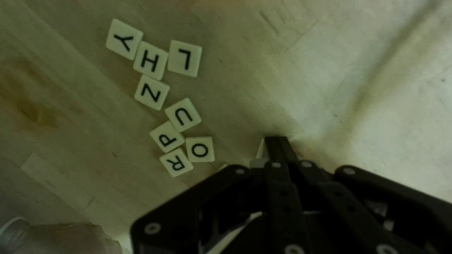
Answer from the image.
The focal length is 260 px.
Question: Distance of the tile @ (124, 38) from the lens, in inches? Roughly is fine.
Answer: The camera is 6 in from the tile @ (124, 38).

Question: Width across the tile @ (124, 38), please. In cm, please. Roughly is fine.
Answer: It's about 2 cm across.

